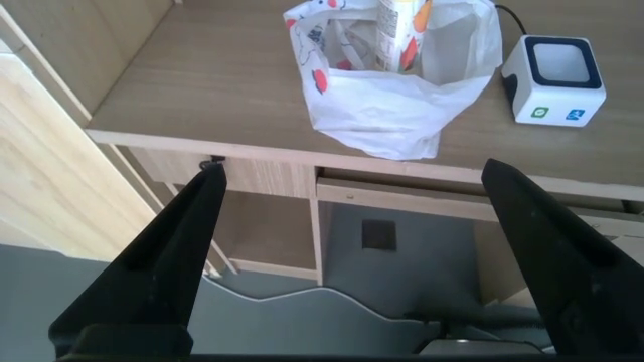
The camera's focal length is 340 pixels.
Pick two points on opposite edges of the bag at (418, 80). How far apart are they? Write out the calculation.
True span ≈ 23.0 cm
Edge pixels: (301, 80), (489, 80)
Apparent span = 489 - 301 = 188 px
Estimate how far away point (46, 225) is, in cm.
83.6
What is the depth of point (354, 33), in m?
0.541
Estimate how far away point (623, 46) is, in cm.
55.9
